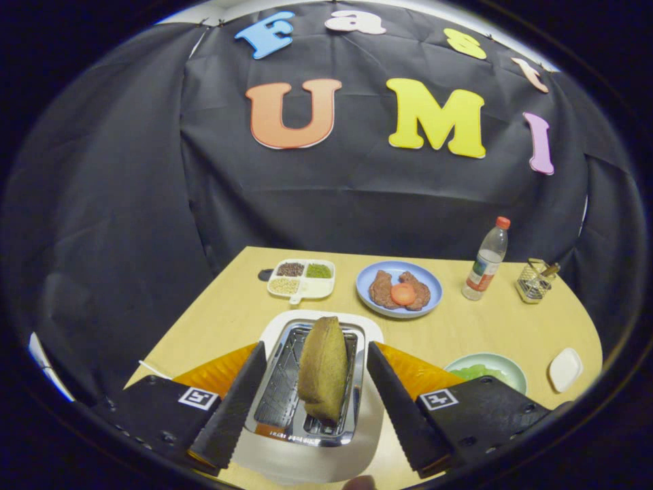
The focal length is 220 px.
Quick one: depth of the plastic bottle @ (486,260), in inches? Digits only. 15.2
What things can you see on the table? Toaster with bread, divided tray, plate of food, bottle, wire basket, green dish, small white dish.
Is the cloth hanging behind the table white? No, it's black.
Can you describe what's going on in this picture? A gripper with two dark jaws is positioned over a light wooden table, with a slice of bread standing in a toaster between them. Around it are dishes of food, a bottle and a small wire basket. Behind the table hangs a black cloth decorated with large colorful letters.
